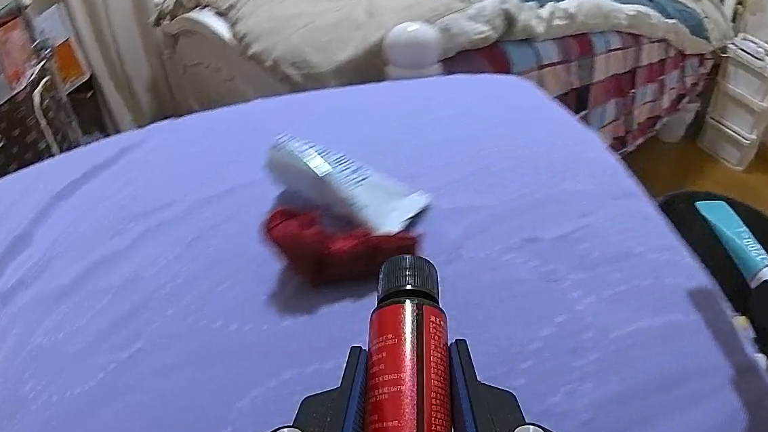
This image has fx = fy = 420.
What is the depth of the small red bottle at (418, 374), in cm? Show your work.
Actual size ≈ 2.1 cm
Edge pixels: (367, 374), (449, 374)
Size in pixels = 449 - 367 = 82 px
Depth = focal length × actual size / size in pixels = 420 × 2.1 / 82 = 10.8 cm
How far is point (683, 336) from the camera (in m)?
0.162
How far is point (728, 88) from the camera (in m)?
1.256
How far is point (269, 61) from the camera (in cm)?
49.7
